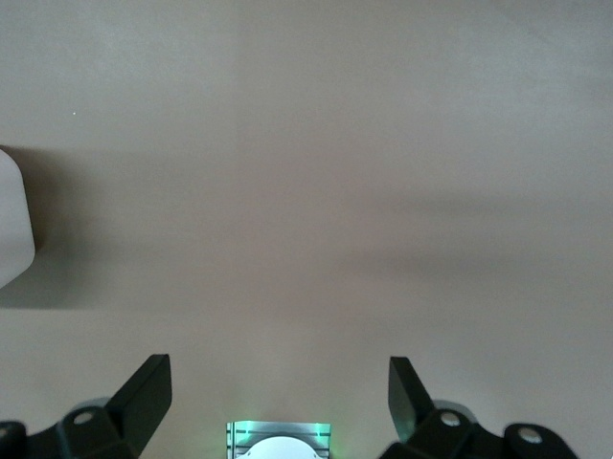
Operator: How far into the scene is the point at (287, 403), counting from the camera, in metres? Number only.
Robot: 0.664
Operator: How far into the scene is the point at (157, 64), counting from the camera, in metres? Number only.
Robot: 0.487
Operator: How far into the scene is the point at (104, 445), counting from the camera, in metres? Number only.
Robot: 0.096
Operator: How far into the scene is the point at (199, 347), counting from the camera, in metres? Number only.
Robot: 0.623
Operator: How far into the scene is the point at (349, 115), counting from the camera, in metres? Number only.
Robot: 0.513
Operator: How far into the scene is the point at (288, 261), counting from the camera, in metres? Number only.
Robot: 0.579
